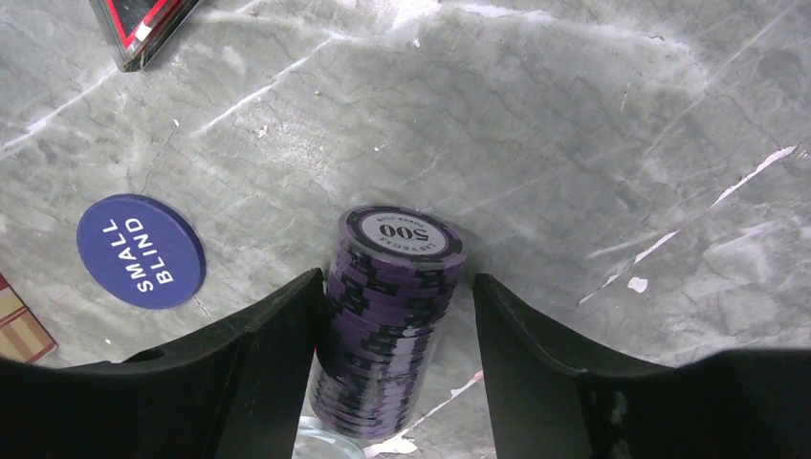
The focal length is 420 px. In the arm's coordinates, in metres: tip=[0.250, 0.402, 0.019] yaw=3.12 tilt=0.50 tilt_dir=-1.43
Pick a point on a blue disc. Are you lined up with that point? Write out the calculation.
Blue disc: at (139, 244)
Going straight down, the gripper lands at: (396, 279)
Gap right in the picture ≈ -0.097 m
Gap up in the picture ≈ 0.009 m
Picture right, in the arm's axes = (cos(yaw), sin(yaw)) = (cos(3.12), sin(3.12)) = (-1.000, 0.022)
Picture up, in the arm's axes = (-sin(yaw), cos(yaw)) = (-0.022, -1.000)
Move = gap right × picture right + gap up × picture up = -0.097 × (-1.000, 0.022) + 0.009 × (-0.022, -1.000) = (0.097, -0.011) m
New position = tip + move = (0.250, 0.402) + (0.097, -0.011) = (0.347, 0.391) m
Distance to move = √(0.097² + (-0.011)²) = 0.098 m
Lined up (within 0.02 m)? 0.098 ≥ 0.02, so no
